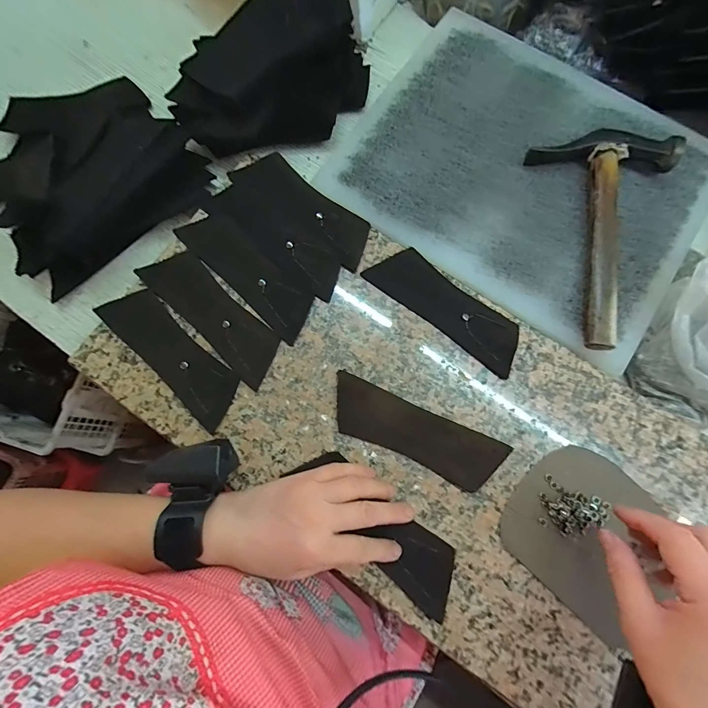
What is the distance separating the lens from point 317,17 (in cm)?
36.0

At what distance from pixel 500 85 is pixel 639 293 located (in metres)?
0.28

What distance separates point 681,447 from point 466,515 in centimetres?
21.5

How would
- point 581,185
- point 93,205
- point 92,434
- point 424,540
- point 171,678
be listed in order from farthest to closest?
point 92,434 → point 581,185 → point 93,205 → point 424,540 → point 171,678

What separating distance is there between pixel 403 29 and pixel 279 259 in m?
0.38

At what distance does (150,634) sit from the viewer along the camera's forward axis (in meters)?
0.17

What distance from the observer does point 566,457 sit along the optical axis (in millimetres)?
326

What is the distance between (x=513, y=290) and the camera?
1.165ft

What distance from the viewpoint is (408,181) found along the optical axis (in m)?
0.38

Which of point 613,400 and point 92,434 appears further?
point 92,434

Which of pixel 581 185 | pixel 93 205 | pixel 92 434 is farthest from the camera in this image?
pixel 92 434

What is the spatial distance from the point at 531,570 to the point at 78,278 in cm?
52.8

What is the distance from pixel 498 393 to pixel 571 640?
0.21 meters

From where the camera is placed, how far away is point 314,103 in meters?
0.39

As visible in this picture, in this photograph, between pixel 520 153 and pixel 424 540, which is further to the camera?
pixel 520 153

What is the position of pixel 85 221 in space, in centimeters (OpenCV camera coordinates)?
(-25.7, -12.7, 33.4)

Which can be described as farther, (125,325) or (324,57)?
(324,57)

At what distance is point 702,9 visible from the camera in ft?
1.24

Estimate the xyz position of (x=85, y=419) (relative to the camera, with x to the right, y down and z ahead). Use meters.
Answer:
(-0.555, 0.136, 0.721)

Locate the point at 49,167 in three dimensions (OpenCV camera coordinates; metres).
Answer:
(-0.314, -0.192, 0.360)

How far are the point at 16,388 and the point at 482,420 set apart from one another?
1.02 meters

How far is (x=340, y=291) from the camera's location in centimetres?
35.9

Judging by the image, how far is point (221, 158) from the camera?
16.22 inches
